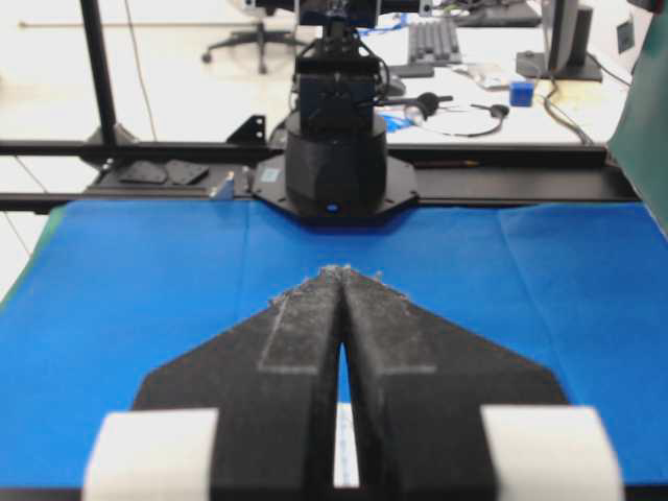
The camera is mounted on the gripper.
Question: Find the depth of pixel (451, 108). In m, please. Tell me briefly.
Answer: 1.174 m from the camera.

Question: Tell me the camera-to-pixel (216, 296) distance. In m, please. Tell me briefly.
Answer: Roughly 0.646 m from the viewpoint.

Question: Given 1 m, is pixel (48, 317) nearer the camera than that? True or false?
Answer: true

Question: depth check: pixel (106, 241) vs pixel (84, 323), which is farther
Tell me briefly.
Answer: Looks like pixel (106, 241).

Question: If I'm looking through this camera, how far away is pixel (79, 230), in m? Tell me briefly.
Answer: Its depth is about 0.752 m.

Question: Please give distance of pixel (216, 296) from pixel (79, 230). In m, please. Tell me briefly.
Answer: Approximately 0.211 m.

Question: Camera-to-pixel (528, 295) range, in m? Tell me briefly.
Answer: 0.658 m.

